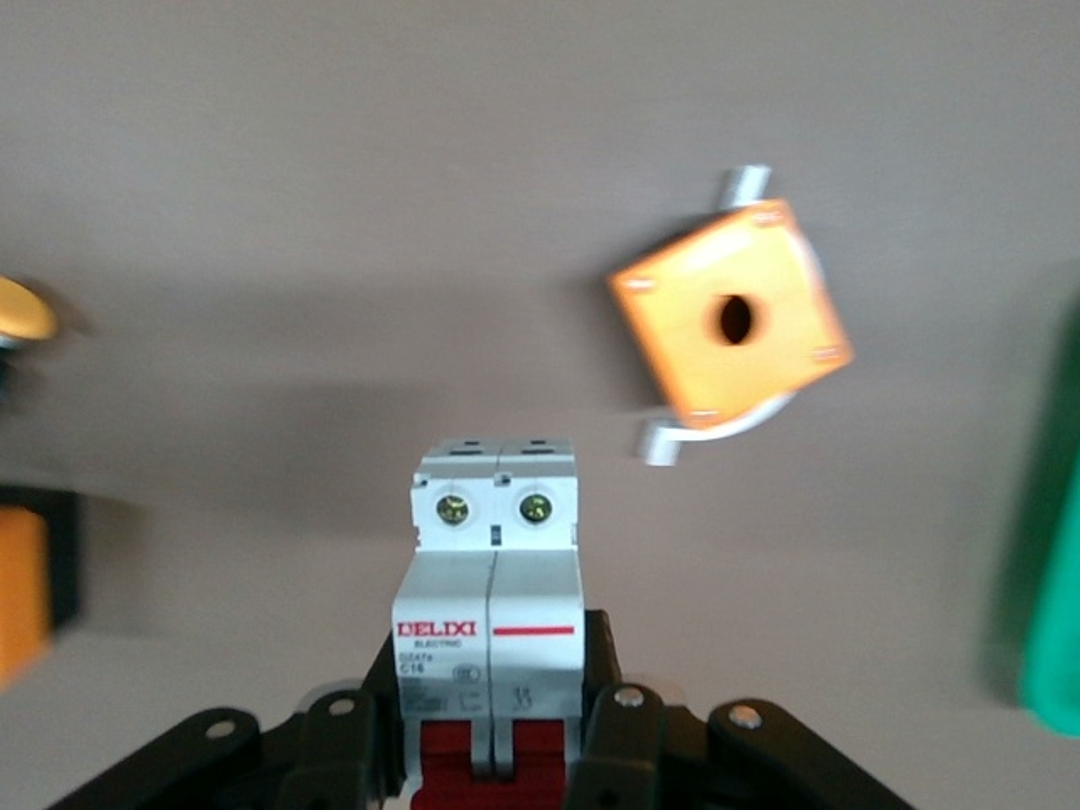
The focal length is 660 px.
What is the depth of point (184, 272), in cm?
32.0
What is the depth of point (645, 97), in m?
0.308
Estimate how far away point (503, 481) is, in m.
0.152
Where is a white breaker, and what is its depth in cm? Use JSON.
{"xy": [490, 606], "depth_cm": 13.1}
